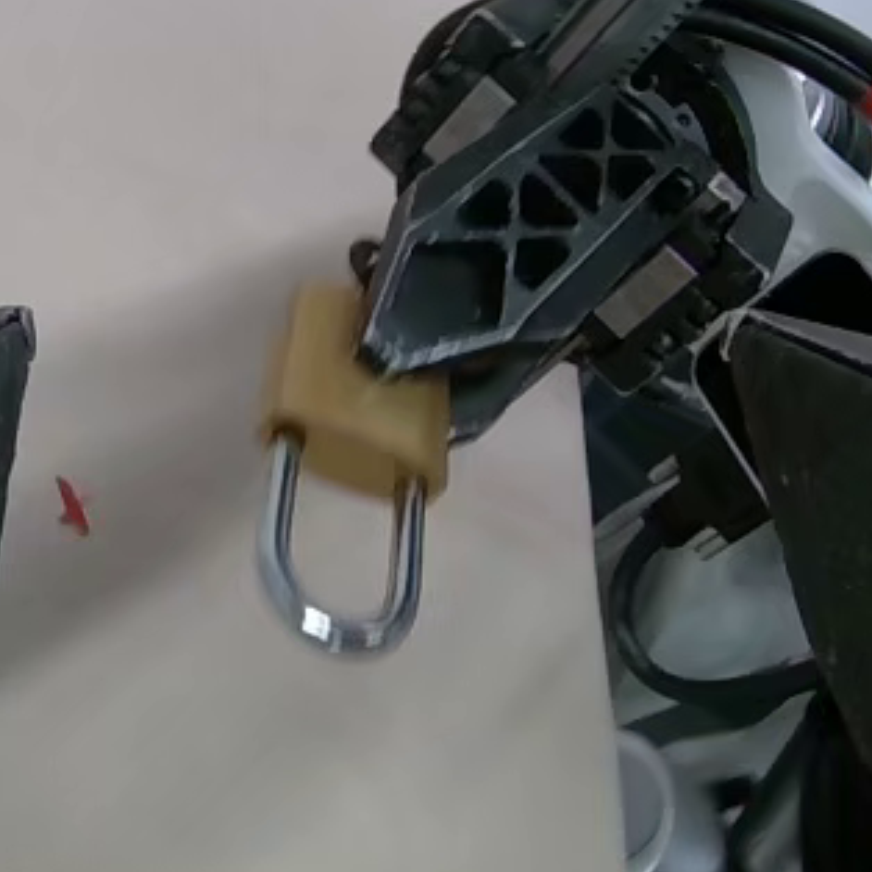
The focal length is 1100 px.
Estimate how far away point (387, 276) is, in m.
0.135
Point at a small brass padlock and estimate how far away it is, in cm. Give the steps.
Pixel: (348, 426)
Edge pixels: (272, 467), (444, 471)
Apparent span = sqrt((444 - 272)^2 + (471 - 467)^2) = 172 px
Actual span ≈ 2.0 cm
Distance = focal length * actual span / apparent span = 1100 * 2.0 / 172 = 12.8 cm
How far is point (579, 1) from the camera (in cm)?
16.0
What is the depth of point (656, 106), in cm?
17.1
